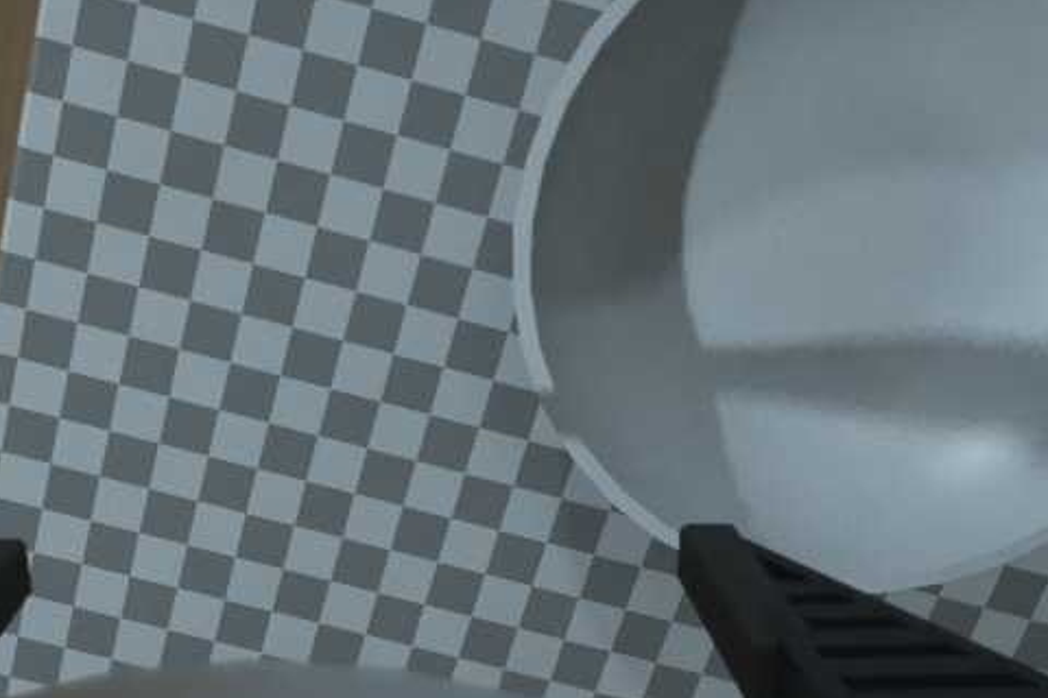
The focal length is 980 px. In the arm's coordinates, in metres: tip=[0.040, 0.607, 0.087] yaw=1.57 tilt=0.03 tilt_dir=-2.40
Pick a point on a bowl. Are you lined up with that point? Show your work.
Bowl: at (837, 219)
Where the gripper would land: (381, 361)
Error right in the picture ≈ 0.089 m
Error up in the picture ≈ 0.028 m
Picture right, in the arm's axes = (cos(yaw), sin(yaw)) = (cos(1.57), sin(1.57)) = (0.001, 1.000)
Picture up, in the arm's axes = (-sin(yaw), cos(yaw)) = (-1.000, 0.001)
Move = error right × picture right + error up × picture up = 0.089 × (0.001, 1.000) + 0.028 × (-1.000, 0.001) = (-0.028, 0.089) m
Target = tip + move = (0.040, 0.607) + (-0.028, 0.089) = (0.012, 0.696) m
Length of the move = √((-0.028)² + 0.089²) = 0.093 m
Lined up (within 0.02 m)? 0.093 ≥ 0.02, so no
